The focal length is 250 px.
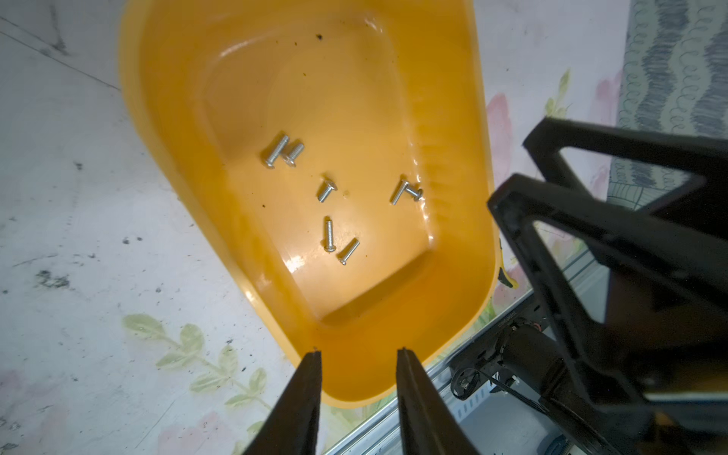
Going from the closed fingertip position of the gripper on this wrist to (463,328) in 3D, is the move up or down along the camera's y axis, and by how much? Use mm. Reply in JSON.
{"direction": "down", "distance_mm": 29}

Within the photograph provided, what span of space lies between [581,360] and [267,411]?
23.8cm

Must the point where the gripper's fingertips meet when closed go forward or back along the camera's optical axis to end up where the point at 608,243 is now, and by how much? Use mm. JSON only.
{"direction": "back", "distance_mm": 18}

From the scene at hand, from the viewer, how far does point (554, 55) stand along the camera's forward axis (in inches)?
10.40

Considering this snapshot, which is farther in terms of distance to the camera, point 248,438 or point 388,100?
point 248,438

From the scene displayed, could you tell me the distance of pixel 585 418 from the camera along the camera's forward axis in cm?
23.7

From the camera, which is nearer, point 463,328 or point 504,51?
point 463,328

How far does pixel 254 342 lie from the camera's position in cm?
20.4

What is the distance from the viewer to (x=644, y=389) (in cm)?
7.6

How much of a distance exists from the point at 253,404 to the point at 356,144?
0.723 ft

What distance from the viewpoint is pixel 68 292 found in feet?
0.484

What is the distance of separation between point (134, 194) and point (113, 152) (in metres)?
0.023

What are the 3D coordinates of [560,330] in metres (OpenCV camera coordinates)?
(0.075, 0.038, 0.095)

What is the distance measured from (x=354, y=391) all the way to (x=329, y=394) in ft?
0.078

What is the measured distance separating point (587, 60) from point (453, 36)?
0.262m

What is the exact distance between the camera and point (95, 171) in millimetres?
139

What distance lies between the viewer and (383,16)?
17.0 centimetres

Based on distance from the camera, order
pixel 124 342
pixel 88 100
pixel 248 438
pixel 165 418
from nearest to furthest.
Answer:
1. pixel 88 100
2. pixel 124 342
3. pixel 165 418
4. pixel 248 438

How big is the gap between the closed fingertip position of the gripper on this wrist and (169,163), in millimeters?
102

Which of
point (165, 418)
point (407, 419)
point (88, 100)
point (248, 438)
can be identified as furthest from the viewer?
point (248, 438)

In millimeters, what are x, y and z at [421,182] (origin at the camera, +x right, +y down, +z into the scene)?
(55, -33, 226)

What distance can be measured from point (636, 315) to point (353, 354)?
6.78 inches

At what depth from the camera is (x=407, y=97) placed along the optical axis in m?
0.195

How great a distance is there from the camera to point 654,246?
69 mm

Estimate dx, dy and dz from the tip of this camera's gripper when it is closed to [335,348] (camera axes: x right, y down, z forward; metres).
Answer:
(-0.020, 0.046, 0.114)

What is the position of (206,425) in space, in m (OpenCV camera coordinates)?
(-0.123, 0.153, 0.205)

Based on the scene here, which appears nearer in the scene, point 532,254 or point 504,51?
point 532,254
